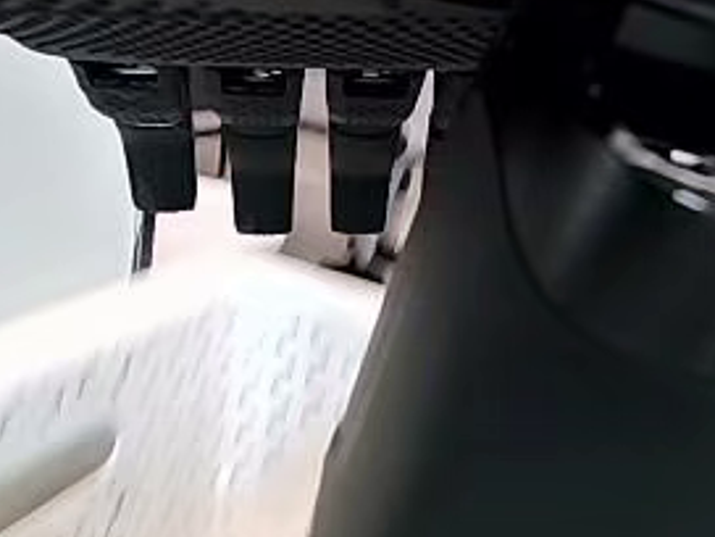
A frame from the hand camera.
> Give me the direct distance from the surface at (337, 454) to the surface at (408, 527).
About 1.2 cm
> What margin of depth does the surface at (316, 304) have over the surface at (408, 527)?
About 23.1 cm
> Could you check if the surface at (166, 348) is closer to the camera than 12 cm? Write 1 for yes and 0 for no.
0
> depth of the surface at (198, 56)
About 8.5 cm
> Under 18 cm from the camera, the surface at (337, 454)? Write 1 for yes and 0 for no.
1
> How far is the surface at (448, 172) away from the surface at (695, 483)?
About 3.1 cm
